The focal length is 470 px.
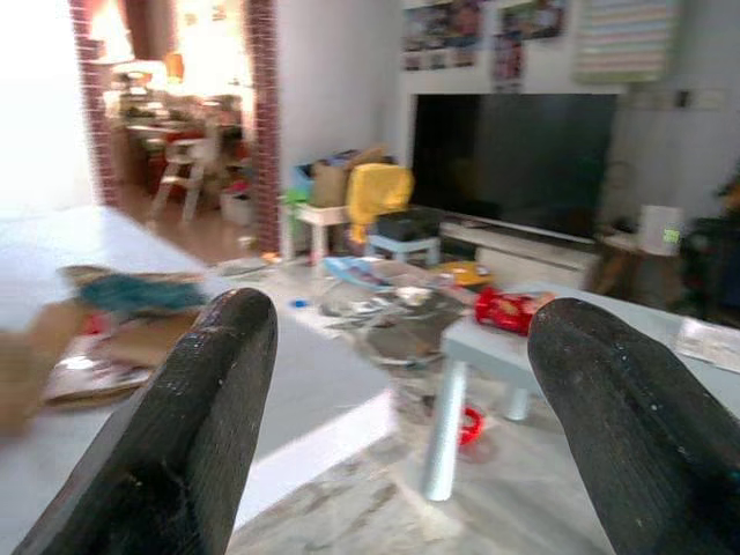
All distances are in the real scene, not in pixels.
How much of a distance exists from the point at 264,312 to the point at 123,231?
86.1cm

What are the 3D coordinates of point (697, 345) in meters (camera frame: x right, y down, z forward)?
(0.712, 0.150, 1.033)

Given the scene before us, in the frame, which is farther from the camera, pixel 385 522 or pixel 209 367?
pixel 385 522

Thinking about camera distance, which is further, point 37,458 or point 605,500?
point 37,458

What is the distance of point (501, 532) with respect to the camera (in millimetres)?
1114

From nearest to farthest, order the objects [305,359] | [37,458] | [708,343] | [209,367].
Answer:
1. [209,367]
2. [37,458]
3. [305,359]
4. [708,343]

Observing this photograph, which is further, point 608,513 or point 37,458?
point 37,458

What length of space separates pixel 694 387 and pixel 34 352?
441mm

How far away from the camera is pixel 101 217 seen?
906 millimetres

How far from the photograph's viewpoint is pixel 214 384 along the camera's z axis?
0.215 feet

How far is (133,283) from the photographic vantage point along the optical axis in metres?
0.439

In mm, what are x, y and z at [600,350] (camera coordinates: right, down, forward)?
(38, 12, 79)

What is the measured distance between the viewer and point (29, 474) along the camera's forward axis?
290mm

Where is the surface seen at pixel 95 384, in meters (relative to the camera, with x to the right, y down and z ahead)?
(-0.212, 0.082, 0.359)

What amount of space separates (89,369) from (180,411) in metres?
0.375

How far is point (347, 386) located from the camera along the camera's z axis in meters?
0.390

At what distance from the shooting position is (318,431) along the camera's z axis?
33.9 centimetres

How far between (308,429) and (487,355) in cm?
70.5

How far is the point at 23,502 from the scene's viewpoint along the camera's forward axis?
271 mm

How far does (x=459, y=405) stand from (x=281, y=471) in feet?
2.744

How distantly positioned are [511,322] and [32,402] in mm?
902

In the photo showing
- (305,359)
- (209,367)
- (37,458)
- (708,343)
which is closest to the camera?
(209,367)

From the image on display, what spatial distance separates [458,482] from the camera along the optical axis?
1259mm
